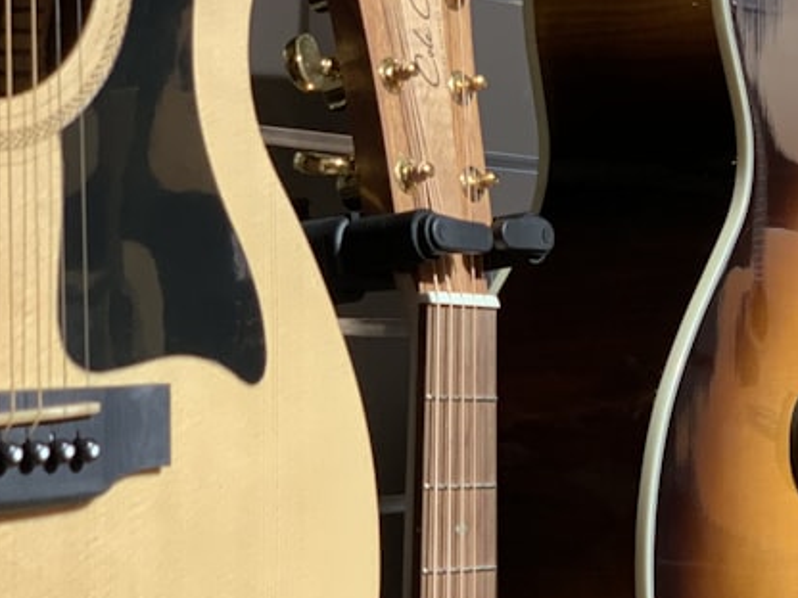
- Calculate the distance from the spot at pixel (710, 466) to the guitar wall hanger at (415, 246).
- 0.21 meters
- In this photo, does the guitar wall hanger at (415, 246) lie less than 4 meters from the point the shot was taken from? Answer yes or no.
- yes
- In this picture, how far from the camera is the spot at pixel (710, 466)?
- 1.71 meters
